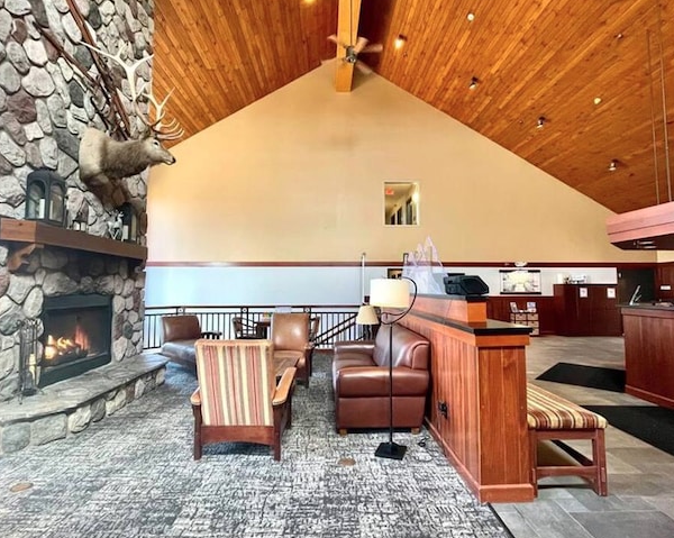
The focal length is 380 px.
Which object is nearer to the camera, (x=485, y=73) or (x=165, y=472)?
(x=165, y=472)

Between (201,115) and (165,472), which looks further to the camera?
(201,115)

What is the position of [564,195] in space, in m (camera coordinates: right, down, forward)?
(5.61, -1.80, 9.33)

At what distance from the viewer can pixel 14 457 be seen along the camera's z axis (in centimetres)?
275

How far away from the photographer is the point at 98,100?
4086 mm

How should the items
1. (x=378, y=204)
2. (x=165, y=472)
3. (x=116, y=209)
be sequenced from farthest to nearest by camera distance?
(x=378, y=204), (x=116, y=209), (x=165, y=472)

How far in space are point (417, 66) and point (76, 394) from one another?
822cm

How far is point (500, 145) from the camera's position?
928 cm

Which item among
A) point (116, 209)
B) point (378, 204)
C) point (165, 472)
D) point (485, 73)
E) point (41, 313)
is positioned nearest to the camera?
point (165, 472)

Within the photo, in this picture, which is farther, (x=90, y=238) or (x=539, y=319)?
(x=539, y=319)

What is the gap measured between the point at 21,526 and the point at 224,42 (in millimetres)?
6615

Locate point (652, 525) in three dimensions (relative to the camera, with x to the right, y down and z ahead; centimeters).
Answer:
(167, 135, 202)

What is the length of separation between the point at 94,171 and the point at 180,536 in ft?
11.5

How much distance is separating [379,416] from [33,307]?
3156 millimetres

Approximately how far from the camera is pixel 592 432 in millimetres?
2334

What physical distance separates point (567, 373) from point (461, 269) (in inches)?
156

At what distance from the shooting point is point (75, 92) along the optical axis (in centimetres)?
375

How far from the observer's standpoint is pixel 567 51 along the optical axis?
5.76m

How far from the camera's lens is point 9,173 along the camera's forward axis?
9.99ft

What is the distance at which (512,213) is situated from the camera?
9.34m

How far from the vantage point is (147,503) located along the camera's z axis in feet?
7.22

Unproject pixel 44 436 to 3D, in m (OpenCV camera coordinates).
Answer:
(-2.29, 1.31, 2.97)

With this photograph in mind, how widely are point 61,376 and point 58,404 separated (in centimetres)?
69
